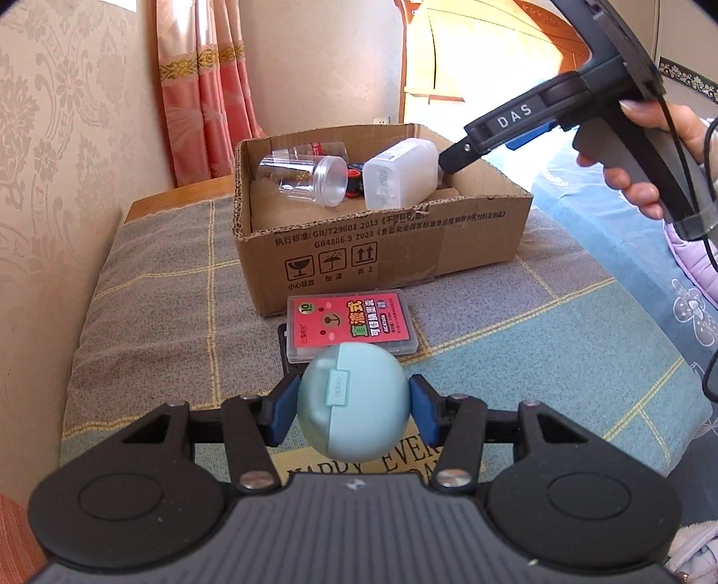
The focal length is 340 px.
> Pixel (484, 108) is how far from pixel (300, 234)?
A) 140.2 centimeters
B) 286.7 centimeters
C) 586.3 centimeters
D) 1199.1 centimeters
A)
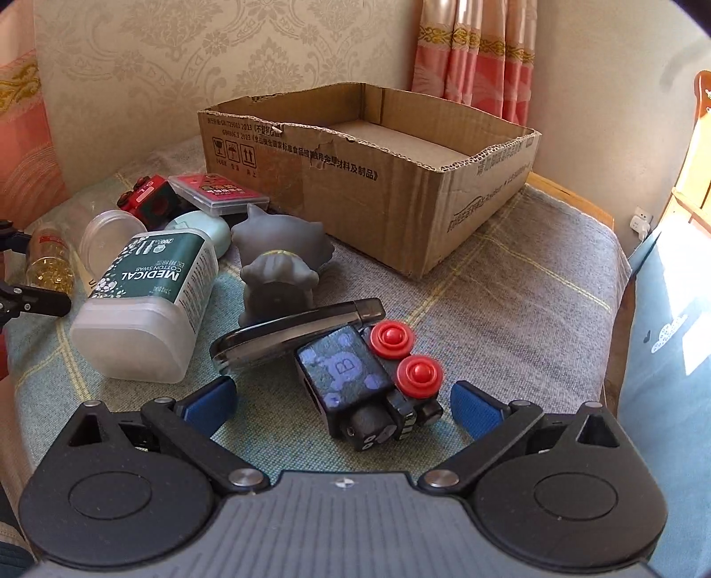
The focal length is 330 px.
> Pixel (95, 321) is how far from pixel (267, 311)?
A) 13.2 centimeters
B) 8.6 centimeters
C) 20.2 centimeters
B)
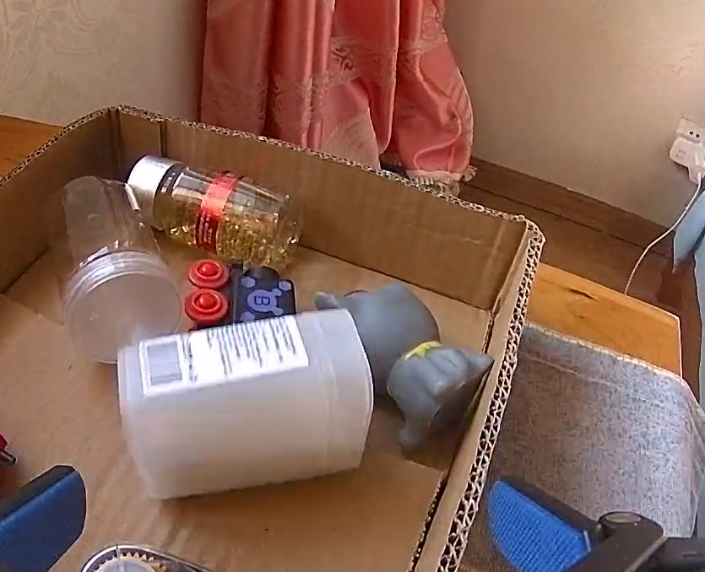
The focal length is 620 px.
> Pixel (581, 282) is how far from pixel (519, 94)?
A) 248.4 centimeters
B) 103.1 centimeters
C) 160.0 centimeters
B)
